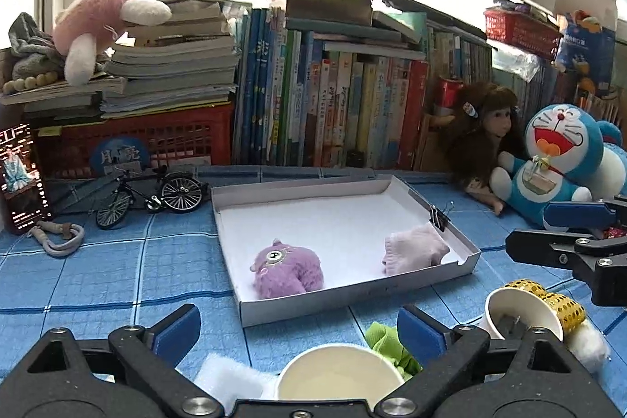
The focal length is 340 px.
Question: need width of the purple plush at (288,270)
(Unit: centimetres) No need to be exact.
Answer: I'd estimate 7 cm.

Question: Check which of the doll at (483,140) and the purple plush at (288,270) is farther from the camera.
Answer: The doll is farther.

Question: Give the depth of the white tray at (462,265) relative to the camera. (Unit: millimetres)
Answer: Around 373 mm.

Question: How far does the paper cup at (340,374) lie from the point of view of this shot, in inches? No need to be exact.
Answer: Roughly 8 in from the viewpoint.

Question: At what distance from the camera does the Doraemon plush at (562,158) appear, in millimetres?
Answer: Around 449 mm.

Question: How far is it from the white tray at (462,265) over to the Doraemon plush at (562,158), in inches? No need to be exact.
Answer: Roughly 12 in in a straight line.

